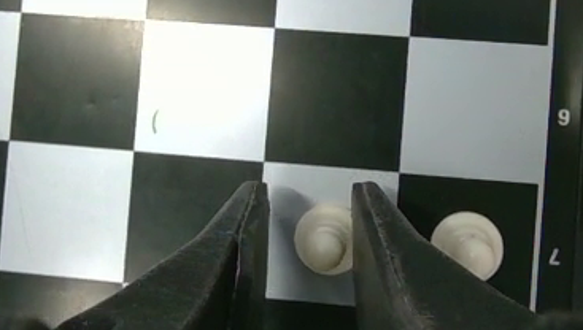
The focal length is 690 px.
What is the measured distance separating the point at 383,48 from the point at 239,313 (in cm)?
8.0

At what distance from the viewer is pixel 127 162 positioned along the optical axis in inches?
6.55

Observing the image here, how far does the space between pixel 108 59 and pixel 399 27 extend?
0.229 feet

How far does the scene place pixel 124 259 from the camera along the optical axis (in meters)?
0.167

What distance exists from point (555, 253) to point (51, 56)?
12.7cm

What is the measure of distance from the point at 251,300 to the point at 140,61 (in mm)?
74

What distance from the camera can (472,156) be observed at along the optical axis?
0.156 meters

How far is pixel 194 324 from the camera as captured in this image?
0.246 ft

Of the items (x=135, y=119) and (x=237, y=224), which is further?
(x=135, y=119)

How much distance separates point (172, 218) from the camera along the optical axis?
165 mm

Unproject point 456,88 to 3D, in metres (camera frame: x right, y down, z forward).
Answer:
(0.038, -0.018, 0.156)

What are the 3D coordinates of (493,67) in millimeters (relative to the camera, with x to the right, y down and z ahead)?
(46, -22, 155)

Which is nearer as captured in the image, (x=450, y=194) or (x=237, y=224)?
(x=237, y=224)

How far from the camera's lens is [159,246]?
0.166 meters

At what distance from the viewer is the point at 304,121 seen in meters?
0.161

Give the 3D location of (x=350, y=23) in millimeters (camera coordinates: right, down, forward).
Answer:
(14, -33, 159)

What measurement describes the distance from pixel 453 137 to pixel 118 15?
85 millimetres

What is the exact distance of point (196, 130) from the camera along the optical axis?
164mm

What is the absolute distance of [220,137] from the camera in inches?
6.43

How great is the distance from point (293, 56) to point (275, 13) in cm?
1.1

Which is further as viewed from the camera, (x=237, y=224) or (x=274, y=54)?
(x=274, y=54)
